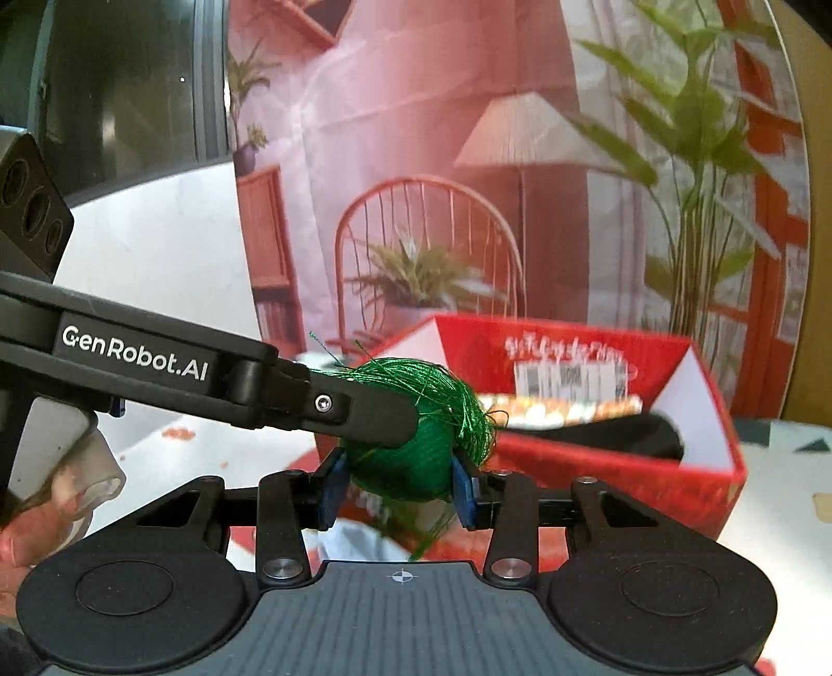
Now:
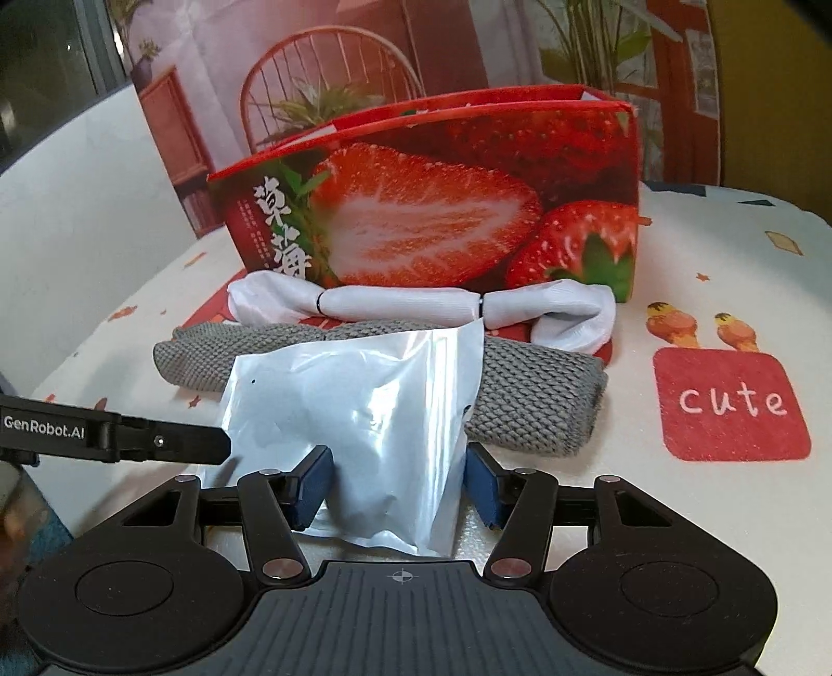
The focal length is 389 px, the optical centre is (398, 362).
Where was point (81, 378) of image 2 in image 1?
[126, 498]
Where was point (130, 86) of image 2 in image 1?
[230, 164]
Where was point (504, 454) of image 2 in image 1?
out of view
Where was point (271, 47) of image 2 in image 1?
[379, 183]
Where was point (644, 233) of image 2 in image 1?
hidden
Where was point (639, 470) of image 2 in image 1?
out of view
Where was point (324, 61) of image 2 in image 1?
[430, 216]
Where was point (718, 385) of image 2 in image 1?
out of view
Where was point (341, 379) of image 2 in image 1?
out of view
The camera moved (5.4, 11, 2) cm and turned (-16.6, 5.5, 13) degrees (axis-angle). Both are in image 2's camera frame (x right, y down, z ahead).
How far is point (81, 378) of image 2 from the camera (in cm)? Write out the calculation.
Same point in image 1: (126, 498)
Lens distortion: too large to triangulate
Depth: about 35.0 cm
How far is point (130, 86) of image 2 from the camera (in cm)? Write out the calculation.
Same point in image 1: (230, 164)
Lens distortion: too large to triangulate
Depth: about 73.8 cm
